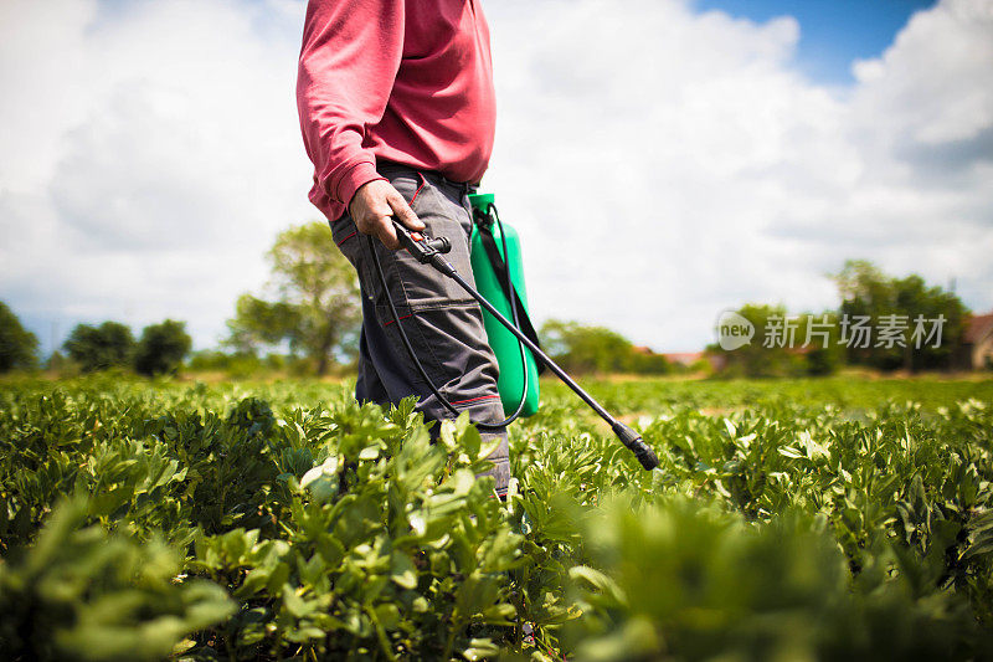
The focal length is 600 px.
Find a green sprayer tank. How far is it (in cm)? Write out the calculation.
Position in the image: (502, 303)
Endpoints: (482, 194), (521, 415)
Size in pixels = sqrt((521 - 482)^2 + (415 - 194)^2) = 224 px
True size ≈ 54.7 cm
Distance from the camera = focal length * true size / size in pixels = 600 * 54.7 / 224 = 146.5 cm
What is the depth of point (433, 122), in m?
1.378
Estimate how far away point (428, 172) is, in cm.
137.8
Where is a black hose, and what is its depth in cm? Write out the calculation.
Position in the image: (418, 360)
Endpoints: (369, 236), (510, 422)
Size in pixels = sqrt((510 - 369)^2 + (422 - 236)^2) = 233 px
True size ≈ 47.6 cm
Distance from the camera = focal length * true size / size in pixels = 600 * 47.6 / 233 = 122.6 cm
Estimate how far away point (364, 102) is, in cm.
127.3
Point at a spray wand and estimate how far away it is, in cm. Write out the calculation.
Position in the image: (443, 266)
Endpoints: (394, 226), (657, 465)
Size in pixels = sqrt((657 - 394)^2 + (465 - 226)^2) = 355 px
True size ≈ 71.3 cm
Distance from the camera = focal length * true size / size in pixels = 600 * 71.3 / 355 = 120.5 cm
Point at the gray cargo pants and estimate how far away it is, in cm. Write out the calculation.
Position in the image: (426, 314)
Endpoints: (389, 165), (500, 493)
Size in pixels = sqrt((500 - 389)^2 + (493 - 165)^2) = 346 px
True size ≈ 73.9 cm
Distance from the camera = focal length * true size / size in pixels = 600 * 73.9 / 346 = 128.2 cm
